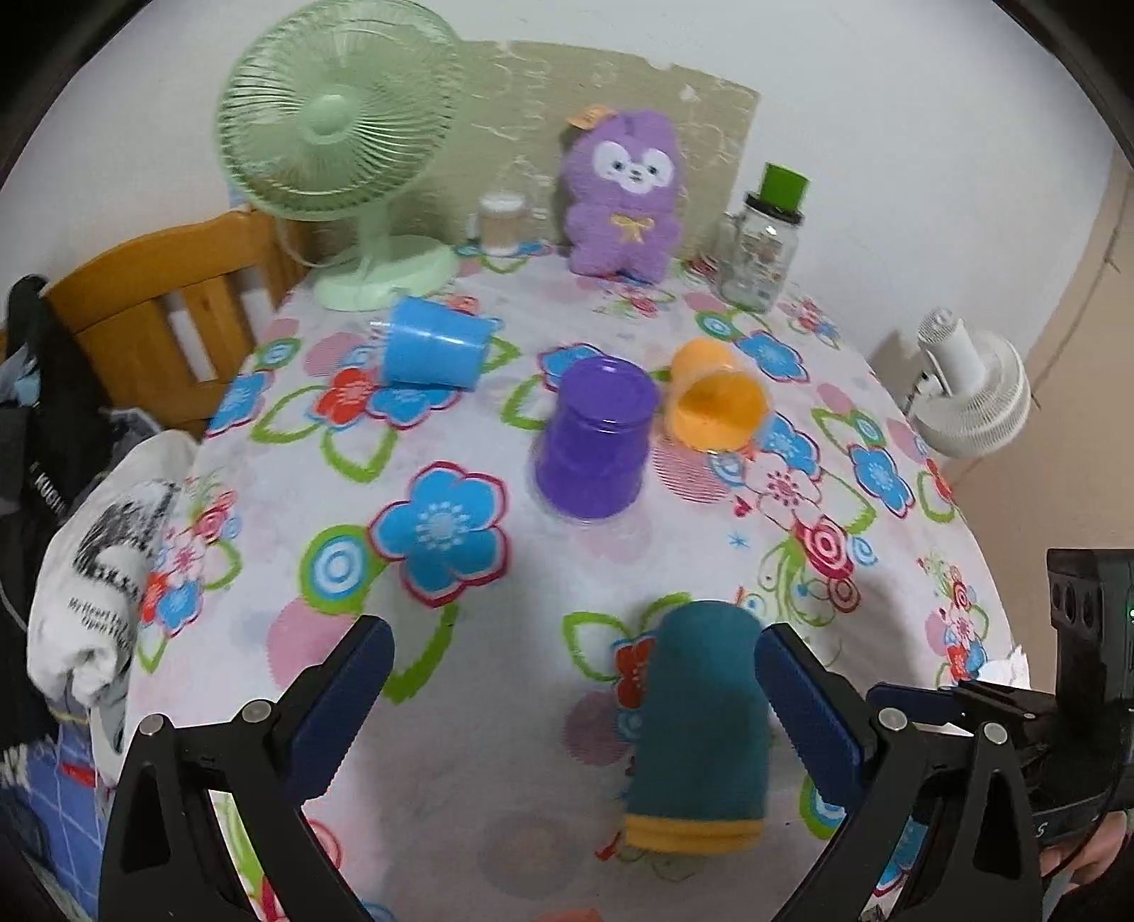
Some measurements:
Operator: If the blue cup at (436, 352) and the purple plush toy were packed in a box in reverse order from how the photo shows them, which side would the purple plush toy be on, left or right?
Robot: Left
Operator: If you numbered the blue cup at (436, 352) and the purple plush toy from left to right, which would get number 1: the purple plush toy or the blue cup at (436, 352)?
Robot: The blue cup
